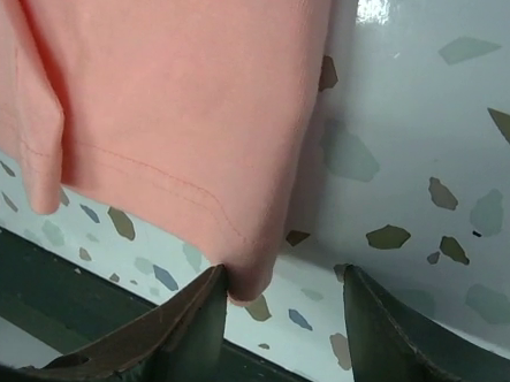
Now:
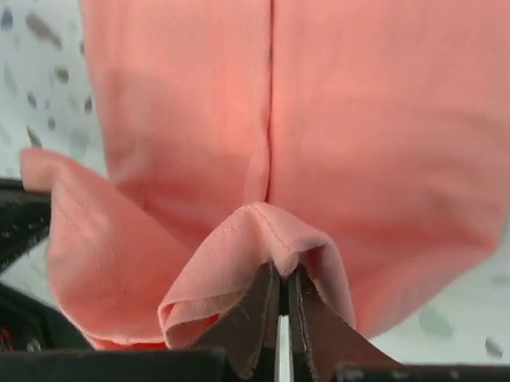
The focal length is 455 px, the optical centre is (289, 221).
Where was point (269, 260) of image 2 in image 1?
moved
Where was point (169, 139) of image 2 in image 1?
out of view
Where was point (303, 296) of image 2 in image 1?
on the gripper
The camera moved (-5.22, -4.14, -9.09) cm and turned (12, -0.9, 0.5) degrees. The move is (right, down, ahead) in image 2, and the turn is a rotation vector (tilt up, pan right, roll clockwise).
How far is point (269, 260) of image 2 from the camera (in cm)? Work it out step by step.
Same point in image 1: it moved, so can't triangulate
Estimated depth ≈ 14.6 cm
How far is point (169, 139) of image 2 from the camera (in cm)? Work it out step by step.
Same point in image 1: out of view, so can't triangulate
Estimated depth ≈ 24.4 cm
